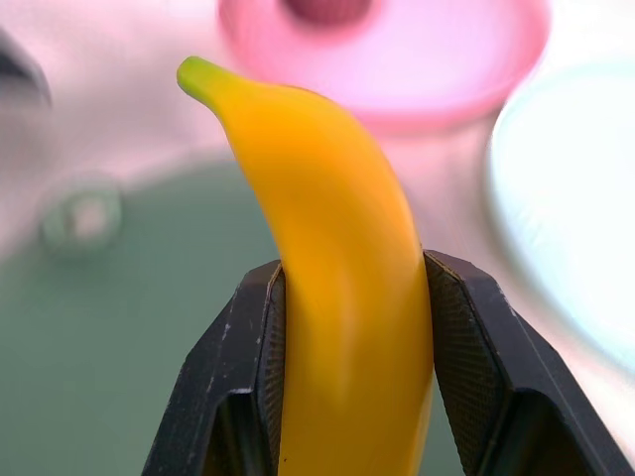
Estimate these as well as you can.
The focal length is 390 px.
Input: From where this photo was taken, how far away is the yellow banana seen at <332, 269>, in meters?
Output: Approximately 0.082 m
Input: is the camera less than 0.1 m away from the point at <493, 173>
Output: No
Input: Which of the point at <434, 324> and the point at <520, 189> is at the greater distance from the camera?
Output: The point at <520, 189>
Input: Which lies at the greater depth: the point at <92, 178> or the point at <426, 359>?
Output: The point at <92, 178>
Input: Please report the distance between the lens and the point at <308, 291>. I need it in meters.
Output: Approximately 0.083 m
